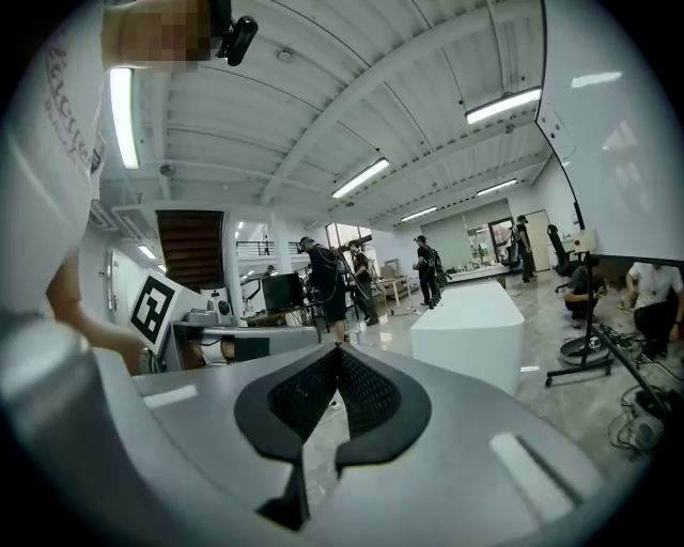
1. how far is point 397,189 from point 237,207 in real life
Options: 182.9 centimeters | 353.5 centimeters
353.5 centimeters
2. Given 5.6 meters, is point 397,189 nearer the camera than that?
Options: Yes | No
Yes
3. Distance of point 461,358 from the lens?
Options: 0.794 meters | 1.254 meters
0.794 meters
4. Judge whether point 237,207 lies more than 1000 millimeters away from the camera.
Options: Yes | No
Yes
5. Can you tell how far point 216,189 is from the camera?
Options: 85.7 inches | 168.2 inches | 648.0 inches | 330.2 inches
85.7 inches
